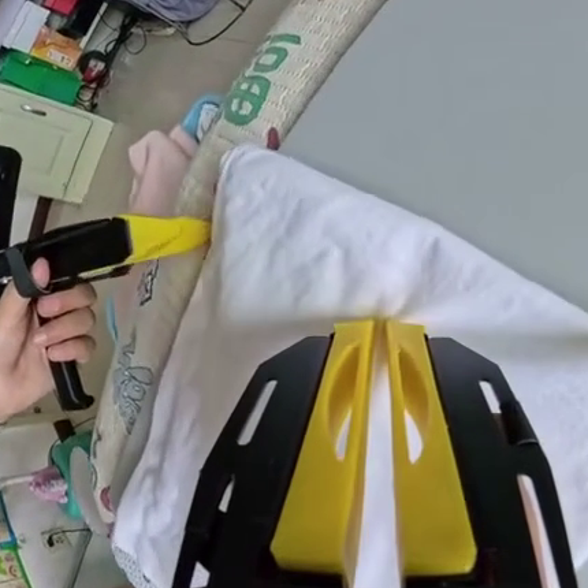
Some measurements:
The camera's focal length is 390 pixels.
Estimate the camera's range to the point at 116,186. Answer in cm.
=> 151.2
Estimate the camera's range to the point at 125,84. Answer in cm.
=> 163.5
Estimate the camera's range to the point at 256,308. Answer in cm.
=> 22.4
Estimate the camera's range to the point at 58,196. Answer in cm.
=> 163.1
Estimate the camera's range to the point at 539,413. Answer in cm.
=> 13.7
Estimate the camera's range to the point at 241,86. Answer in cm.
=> 32.6
